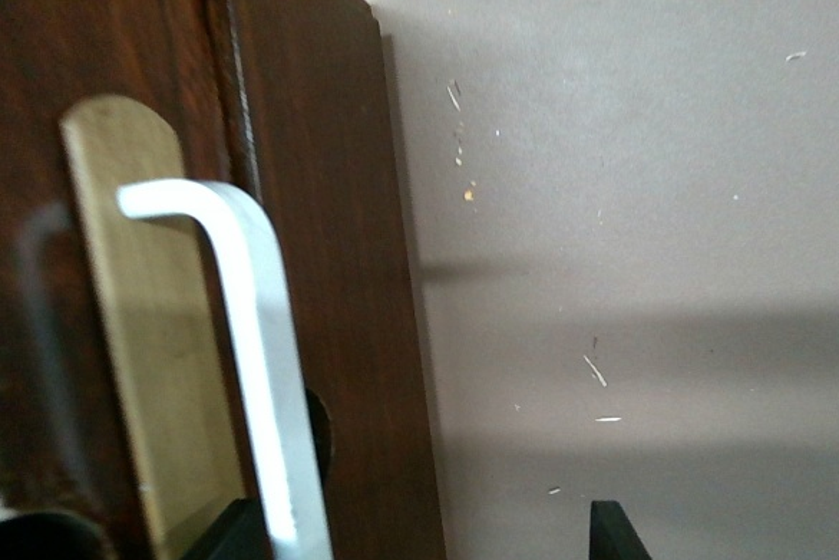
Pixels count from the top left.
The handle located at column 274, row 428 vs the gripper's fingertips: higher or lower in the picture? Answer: higher
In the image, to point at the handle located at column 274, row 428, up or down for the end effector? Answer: up
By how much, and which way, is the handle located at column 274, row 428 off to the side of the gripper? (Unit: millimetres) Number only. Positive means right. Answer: -32
